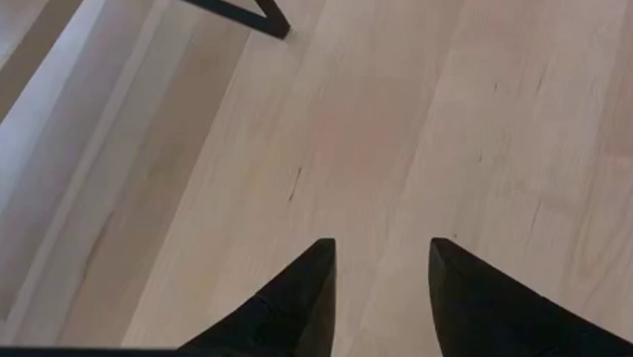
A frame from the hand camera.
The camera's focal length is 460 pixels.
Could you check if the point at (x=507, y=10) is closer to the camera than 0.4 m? Yes.
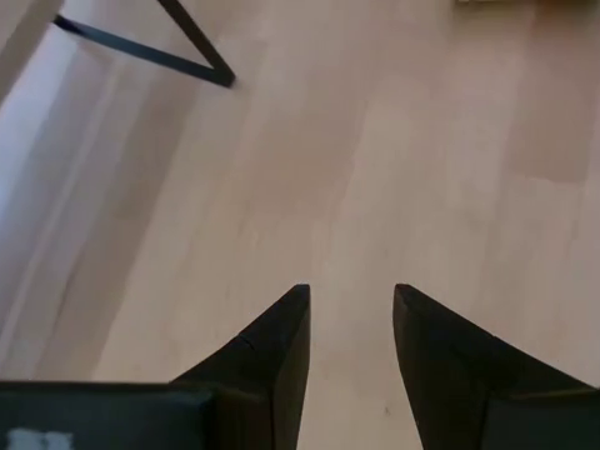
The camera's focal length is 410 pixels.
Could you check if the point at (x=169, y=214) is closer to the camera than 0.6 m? Yes.
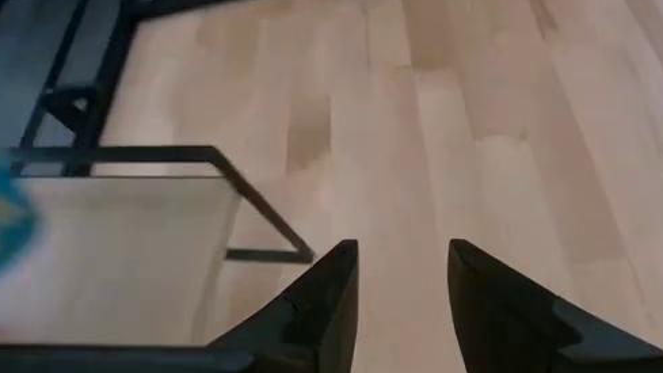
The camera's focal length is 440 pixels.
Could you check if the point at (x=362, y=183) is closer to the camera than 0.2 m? No.
